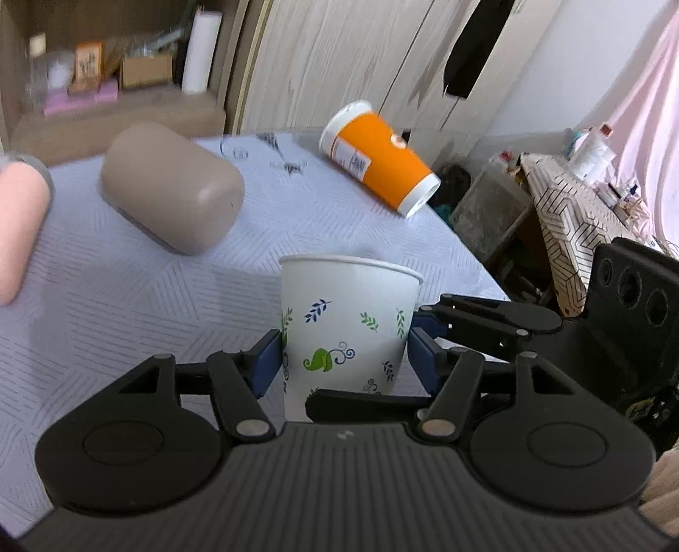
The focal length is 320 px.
Relative to the camera, the point at x=118, y=49 sits at a depth of 19.1 inches.
The estimated depth of the point at x=508, y=147 from the camera is 47.7 inches.
Along the camera's viewing axis, the point at x=514, y=118 is 45.2 inches out.
The picture puts the point at x=272, y=406 at a depth of 7.0 inches.
From the viewpoint of this photo, the point at x=355, y=342 is 4.7 inches away.
Taking depth into account, the point at x=355, y=342 and the point at x=476, y=116 are 51.4 inches apart.
From the point at x=469, y=421 to the point at x=118, y=49 it is 35.8 inches.
The point at x=476, y=116 sits 44.3 inches from the camera.
